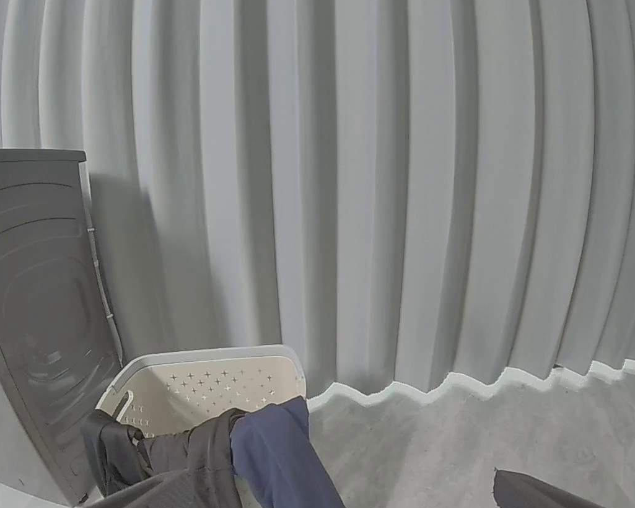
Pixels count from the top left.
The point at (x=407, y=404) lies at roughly 96.9 centimetres from the camera.
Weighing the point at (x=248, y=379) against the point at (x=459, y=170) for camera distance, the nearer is the point at (x=248, y=379).
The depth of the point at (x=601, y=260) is 86.3 centimetres.
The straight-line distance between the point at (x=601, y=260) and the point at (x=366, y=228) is 82.4 centimetres.
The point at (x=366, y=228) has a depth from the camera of 90.0 centimetres.
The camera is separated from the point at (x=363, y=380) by 100.3 centimetres.
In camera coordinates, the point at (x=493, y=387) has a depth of 100.9 centimetres.
